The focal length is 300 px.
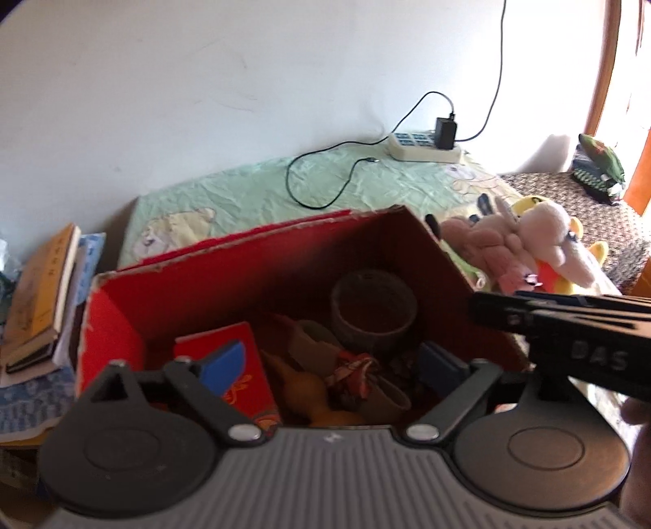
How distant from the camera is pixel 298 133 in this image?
602 mm

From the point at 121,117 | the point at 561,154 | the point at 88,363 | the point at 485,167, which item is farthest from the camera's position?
the point at 561,154

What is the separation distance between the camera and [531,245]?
30.8 cm

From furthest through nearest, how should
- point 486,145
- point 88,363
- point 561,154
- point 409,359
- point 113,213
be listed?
point 561,154 > point 486,145 > point 113,213 > point 409,359 > point 88,363

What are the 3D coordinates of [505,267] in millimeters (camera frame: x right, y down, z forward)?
(186, -3, 294)

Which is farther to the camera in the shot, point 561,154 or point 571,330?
point 561,154

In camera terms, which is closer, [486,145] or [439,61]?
[439,61]

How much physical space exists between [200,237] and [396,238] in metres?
0.304

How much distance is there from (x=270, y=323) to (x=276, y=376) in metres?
0.068

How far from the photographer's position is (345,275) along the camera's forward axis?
0.303 meters

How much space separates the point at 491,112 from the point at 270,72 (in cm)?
64.0

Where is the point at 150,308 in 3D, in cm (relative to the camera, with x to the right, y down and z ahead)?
(-17.4, 3.6, 24.4)

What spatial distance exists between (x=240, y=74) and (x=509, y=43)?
28.89 inches

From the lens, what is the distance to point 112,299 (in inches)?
8.60

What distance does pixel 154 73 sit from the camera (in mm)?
393

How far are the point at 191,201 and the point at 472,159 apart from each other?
2.056 ft

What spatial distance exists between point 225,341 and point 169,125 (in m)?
0.465

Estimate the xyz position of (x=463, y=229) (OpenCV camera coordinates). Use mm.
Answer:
(159, -50, 350)

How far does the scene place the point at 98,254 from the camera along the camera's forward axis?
0.446 meters

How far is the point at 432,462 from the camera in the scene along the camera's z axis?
50 mm

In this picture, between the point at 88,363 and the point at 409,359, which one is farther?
the point at 409,359

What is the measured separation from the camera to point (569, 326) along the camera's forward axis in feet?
0.241

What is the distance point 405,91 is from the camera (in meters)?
0.616
